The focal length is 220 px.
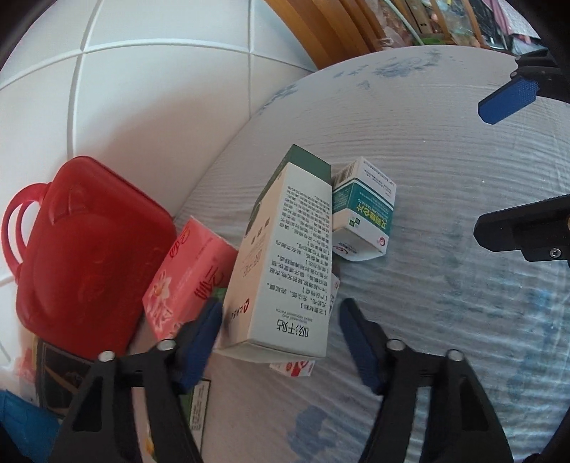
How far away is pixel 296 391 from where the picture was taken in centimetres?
12.5

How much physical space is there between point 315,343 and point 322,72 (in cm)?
54.7

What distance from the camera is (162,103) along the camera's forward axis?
1.095 feet

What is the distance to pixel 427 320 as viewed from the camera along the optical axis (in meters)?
0.10

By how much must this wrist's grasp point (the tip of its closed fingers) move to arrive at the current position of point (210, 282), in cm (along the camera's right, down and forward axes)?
(-5.8, -0.2, 4.3)

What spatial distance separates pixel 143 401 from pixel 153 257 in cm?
21.9

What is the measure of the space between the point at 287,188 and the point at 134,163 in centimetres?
38.4

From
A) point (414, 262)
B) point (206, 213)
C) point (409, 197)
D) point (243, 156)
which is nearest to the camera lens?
point (414, 262)

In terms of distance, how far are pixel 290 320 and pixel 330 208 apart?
0.247 feet

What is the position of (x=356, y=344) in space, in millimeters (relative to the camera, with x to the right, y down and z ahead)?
(32, 44, 84)

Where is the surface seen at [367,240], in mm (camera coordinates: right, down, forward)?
(49, -2, 119)

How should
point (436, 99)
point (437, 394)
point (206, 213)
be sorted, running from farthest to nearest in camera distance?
point (206, 213), point (436, 99), point (437, 394)

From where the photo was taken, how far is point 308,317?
0.283ft

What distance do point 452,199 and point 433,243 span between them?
1.63 inches

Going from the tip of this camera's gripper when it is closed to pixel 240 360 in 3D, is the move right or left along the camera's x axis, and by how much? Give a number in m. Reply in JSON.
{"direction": "left", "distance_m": 0.034}

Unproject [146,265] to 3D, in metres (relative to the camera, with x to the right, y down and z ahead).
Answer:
(-0.190, 0.032, 0.267)

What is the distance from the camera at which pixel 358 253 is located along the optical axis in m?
0.13

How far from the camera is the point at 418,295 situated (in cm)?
11.3

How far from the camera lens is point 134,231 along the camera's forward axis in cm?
24.4

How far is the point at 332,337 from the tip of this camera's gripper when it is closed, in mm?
44

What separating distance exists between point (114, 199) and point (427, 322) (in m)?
0.34

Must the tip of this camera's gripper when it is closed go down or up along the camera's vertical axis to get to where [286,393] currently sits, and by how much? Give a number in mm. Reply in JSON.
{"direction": "down", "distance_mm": 70}

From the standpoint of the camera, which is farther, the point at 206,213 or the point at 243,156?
the point at 243,156

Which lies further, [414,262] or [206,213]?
[206,213]

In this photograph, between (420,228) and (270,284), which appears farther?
(420,228)

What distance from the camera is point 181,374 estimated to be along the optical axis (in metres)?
0.06

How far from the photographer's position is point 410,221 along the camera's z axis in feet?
0.45
